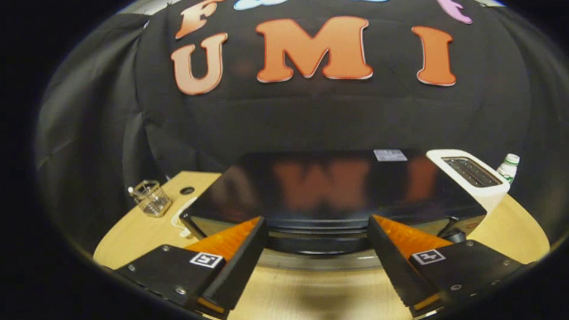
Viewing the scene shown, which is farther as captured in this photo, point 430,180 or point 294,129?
point 294,129

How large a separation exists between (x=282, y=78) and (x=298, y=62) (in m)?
0.072

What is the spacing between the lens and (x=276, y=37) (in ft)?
1.535

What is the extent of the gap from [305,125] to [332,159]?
285mm

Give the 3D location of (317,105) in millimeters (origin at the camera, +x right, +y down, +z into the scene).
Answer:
(96, -185, 556)

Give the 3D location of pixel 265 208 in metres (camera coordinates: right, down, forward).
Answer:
(-0.023, 0.066, 0.227)

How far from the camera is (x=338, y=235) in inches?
6.97

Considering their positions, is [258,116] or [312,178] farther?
[258,116]

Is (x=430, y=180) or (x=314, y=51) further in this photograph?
(x=314, y=51)

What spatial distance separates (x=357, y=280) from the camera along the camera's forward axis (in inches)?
10.36

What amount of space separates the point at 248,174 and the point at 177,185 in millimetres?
608

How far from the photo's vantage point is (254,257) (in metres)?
0.117

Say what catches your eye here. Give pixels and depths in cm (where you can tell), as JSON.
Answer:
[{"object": "white cap", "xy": [513, 157]}, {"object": "light wooden table", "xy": [317, 295], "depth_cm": 25.5}]

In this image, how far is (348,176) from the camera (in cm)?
27.7

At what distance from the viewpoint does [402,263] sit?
73 millimetres

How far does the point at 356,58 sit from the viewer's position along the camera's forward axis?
44.6 centimetres

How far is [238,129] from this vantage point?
68.4 cm

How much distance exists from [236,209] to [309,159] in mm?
178
